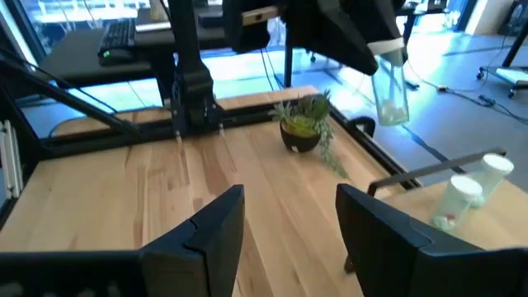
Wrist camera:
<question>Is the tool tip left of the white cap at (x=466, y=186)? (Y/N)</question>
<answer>Y</answer>
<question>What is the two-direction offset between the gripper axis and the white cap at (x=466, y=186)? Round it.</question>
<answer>You'd move 18 centimeters right and 7 centimeters down.</answer>
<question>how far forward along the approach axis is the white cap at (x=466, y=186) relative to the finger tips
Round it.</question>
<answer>The white cap at (x=466, y=186): 13 centimeters.</answer>
